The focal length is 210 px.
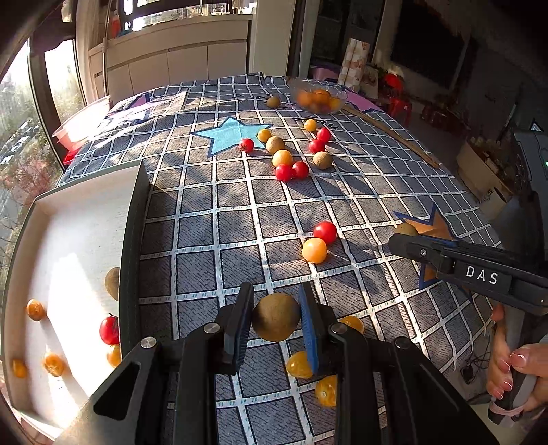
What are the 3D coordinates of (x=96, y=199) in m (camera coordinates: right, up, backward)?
(-0.227, 0.044, -0.192)

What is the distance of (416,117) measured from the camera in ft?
7.67

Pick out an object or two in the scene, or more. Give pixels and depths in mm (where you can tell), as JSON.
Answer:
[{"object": "tray", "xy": [82, 219]}, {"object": "bowl", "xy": [316, 97], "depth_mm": 352}, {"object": "table", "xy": [212, 239], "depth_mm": 185}, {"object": "fruits", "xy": [287, 160], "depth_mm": 238}]

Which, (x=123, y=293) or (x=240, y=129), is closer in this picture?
(x=123, y=293)

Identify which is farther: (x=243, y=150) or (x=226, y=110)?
(x=226, y=110)

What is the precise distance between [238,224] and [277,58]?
155.5cm

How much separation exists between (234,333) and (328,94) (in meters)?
0.44

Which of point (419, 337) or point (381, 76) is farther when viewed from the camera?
point (381, 76)

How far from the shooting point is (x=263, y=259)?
0.18 m

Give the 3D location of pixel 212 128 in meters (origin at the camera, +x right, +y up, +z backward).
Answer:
(-0.105, 0.173, -0.306)

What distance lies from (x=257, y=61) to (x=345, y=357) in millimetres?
1653

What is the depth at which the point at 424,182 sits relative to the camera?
0.939 ft

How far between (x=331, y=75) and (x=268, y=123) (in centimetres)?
156.8

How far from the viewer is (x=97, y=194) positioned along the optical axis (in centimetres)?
19.2

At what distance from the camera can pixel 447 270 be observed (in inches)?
3.33

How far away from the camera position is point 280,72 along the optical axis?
4.050ft

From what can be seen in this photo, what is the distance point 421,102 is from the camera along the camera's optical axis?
217.9 cm

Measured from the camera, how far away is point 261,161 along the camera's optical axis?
0.856 ft
